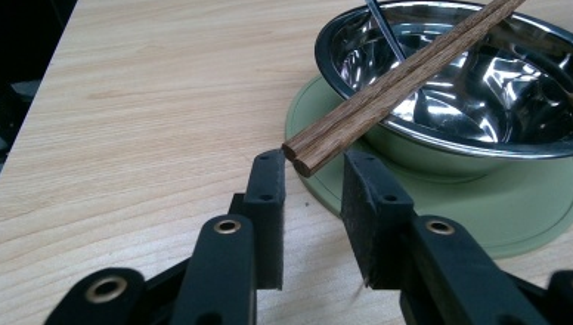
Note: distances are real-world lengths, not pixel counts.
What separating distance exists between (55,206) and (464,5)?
9.94 inches

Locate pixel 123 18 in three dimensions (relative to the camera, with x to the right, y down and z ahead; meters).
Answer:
(-0.155, -0.137, 0.299)

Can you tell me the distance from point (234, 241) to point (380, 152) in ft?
0.388

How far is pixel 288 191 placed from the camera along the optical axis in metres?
0.163

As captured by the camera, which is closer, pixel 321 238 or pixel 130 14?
pixel 321 238

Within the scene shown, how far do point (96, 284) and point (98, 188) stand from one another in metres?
0.126

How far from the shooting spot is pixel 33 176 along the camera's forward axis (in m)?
0.170

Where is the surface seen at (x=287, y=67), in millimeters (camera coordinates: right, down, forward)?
(0, -72, 241)

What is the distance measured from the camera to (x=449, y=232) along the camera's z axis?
0.068 metres

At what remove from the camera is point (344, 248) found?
0.466 ft

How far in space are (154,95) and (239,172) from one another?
9.5 cm

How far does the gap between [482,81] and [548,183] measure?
0.065 meters

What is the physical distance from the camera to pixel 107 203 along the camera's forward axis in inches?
6.23

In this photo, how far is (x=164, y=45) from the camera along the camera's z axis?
265mm

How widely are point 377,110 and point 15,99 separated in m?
1.407

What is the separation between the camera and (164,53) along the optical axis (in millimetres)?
255

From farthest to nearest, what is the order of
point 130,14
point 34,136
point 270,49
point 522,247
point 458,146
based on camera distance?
point 130,14 > point 270,49 > point 34,136 > point 522,247 > point 458,146

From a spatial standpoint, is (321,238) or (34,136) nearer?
(321,238)

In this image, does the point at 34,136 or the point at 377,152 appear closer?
the point at 377,152

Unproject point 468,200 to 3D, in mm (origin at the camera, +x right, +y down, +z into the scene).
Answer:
(87, 18, 153)

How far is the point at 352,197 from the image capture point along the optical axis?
0.093 metres

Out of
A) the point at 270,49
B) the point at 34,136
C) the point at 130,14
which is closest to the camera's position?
the point at 34,136

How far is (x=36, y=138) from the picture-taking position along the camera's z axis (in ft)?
0.623
